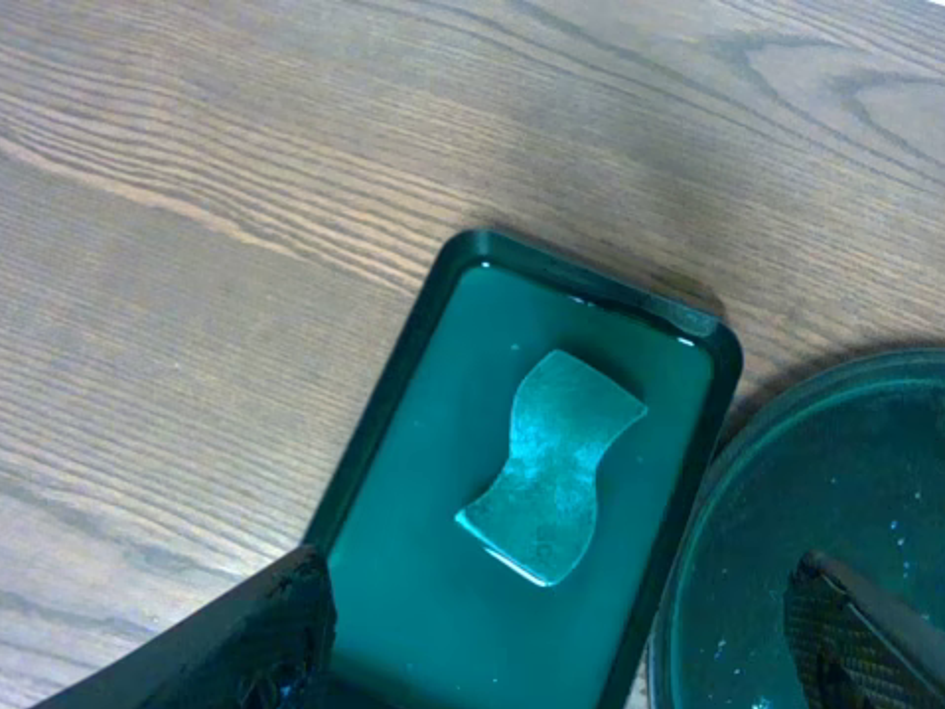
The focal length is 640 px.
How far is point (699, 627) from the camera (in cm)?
35.7
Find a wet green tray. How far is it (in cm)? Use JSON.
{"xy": [462, 638], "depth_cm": 35.9}
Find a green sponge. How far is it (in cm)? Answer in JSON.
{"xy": [531, 516], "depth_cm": 36.1}
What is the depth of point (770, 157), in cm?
45.0
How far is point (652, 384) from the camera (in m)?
0.400
